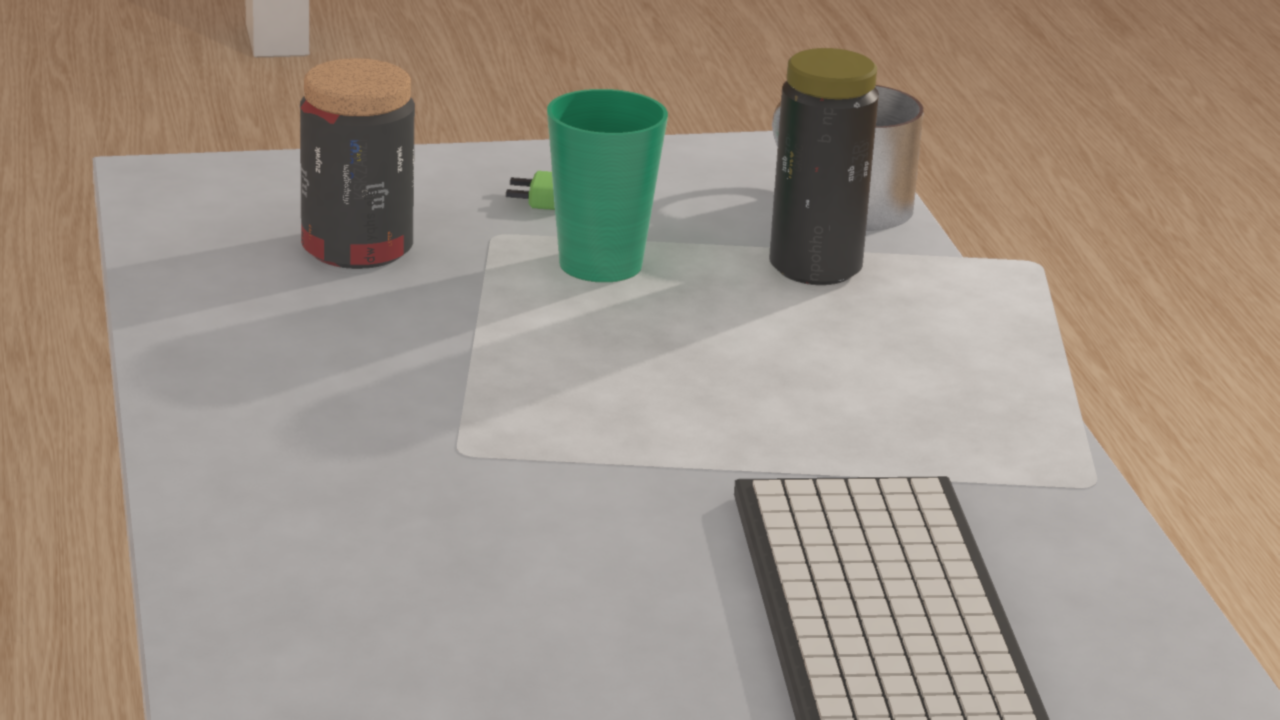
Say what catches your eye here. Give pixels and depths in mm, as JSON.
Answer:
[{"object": "jar", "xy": [824, 166], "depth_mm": 1881}]

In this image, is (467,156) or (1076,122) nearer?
(467,156)

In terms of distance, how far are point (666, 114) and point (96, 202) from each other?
43.3 centimetres

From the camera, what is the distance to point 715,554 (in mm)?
1602

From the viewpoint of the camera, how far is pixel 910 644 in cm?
149.5

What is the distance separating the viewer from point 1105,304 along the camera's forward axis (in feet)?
11.712

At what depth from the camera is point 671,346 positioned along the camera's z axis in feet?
6.016

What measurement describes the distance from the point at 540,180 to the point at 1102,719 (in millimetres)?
713

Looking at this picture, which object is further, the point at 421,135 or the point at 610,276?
the point at 421,135

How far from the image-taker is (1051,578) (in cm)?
159.6

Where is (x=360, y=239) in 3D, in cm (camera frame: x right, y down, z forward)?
(-19.1, -8.2, 190.2)

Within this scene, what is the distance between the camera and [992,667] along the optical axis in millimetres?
1479

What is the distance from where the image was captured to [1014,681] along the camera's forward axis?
1.468 metres

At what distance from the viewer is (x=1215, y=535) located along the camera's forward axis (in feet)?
10.033

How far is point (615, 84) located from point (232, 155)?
2121mm

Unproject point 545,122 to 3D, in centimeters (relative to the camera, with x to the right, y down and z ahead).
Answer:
(-13.6, -34.3, 402.5)

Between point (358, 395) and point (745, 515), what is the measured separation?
0.282 metres

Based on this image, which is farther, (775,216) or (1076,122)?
(1076,122)
